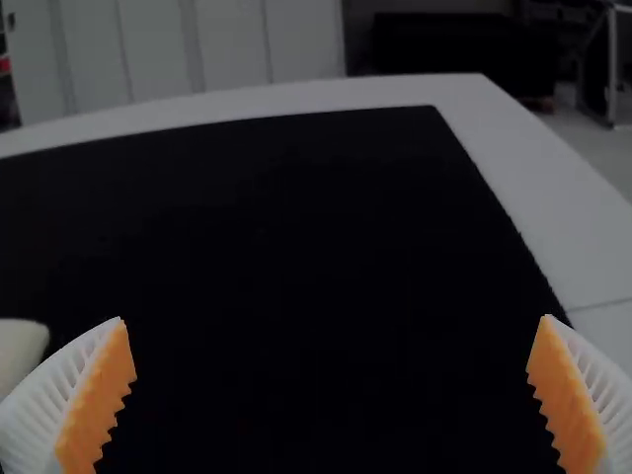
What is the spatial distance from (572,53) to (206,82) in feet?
8.748

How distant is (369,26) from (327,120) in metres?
3.209

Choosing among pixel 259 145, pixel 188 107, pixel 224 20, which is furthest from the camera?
pixel 224 20

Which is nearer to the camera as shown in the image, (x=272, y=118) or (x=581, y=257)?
(x=581, y=257)

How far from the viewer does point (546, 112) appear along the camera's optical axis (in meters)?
3.049

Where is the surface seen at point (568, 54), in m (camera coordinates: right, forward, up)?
(1.831, 3.453, 1.438)

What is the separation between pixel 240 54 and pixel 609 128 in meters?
2.398

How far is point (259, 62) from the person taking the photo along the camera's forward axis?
3378mm

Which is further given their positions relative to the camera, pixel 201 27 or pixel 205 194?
pixel 201 27

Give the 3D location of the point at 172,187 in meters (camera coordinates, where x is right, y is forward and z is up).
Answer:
(-0.183, 0.641, 0.073)

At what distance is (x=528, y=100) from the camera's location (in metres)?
2.985

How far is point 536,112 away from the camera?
3.033m

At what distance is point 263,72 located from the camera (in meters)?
3.414

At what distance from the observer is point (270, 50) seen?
3335mm

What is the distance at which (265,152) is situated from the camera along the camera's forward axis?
2.344 feet

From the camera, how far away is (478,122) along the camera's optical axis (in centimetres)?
80.5

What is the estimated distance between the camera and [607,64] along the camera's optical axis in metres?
2.654

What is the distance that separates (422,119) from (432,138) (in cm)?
8.4

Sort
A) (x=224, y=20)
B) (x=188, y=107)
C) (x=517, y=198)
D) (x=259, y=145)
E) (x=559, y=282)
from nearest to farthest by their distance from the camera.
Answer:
(x=559, y=282) → (x=517, y=198) → (x=259, y=145) → (x=188, y=107) → (x=224, y=20)

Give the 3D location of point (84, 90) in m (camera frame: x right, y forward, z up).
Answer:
(-1.705, 3.404, 1.120)

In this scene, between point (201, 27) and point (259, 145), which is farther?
point (201, 27)

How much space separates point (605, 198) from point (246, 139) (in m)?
0.498

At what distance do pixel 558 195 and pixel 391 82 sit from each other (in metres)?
0.536
